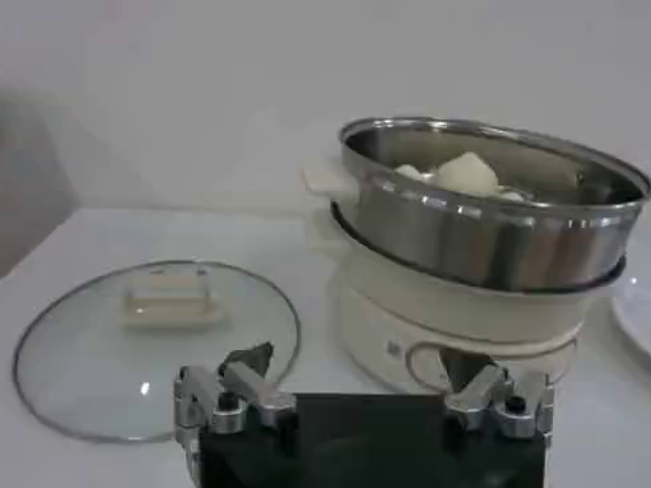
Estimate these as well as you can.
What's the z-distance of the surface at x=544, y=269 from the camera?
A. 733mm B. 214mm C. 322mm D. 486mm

C

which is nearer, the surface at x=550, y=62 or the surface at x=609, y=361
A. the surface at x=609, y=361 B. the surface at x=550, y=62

A

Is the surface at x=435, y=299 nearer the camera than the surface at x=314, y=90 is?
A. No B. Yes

B

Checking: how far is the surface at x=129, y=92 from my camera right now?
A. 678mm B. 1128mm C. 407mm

A

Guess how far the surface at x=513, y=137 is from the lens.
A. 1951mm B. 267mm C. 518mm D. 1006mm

C

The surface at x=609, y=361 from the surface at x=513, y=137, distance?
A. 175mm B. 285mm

B

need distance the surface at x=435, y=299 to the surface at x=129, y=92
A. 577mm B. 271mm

A

